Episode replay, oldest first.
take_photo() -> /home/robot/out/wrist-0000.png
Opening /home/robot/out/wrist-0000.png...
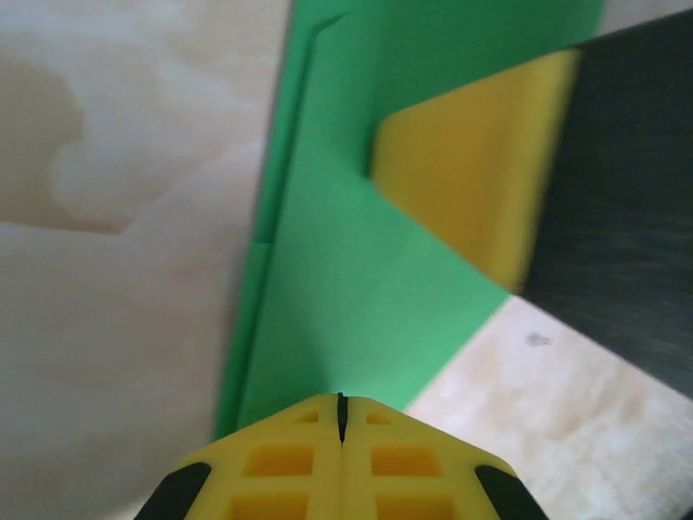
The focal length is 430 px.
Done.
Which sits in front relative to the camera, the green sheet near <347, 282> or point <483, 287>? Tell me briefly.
I'd say the green sheet near <347, 282>.
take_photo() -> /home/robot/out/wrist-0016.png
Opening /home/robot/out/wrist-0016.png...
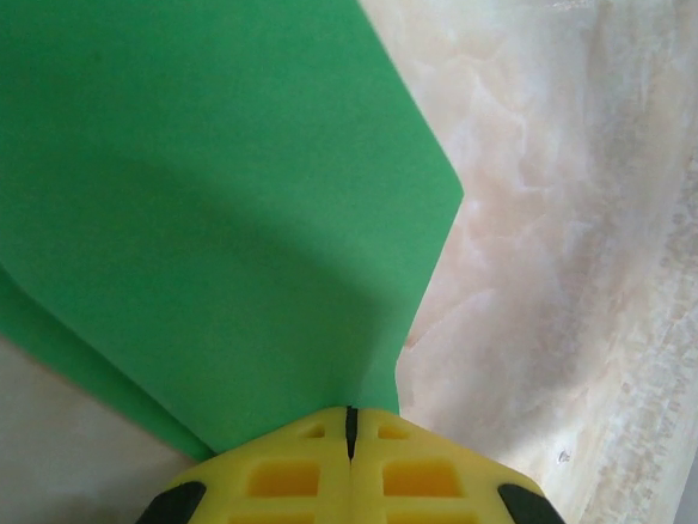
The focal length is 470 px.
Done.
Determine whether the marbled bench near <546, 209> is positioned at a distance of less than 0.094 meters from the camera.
no
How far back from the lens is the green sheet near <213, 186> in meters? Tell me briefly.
Its depth is about 0.064 meters.
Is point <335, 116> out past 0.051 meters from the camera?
yes
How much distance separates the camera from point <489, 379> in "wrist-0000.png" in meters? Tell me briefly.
About 0.141 meters.
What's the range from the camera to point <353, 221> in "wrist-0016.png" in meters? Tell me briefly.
I'd estimate 0.084 meters.
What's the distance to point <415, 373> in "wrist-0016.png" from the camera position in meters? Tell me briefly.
0.110 meters from the camera.
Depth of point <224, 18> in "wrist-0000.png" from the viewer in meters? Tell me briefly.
Point <224, 18> in "wrist-0000.png" sits about 0.070 meters away.
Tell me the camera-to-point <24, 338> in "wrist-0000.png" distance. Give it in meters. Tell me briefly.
Approximately 0.067 meters.
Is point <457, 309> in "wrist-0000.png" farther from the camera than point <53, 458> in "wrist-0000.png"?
yes
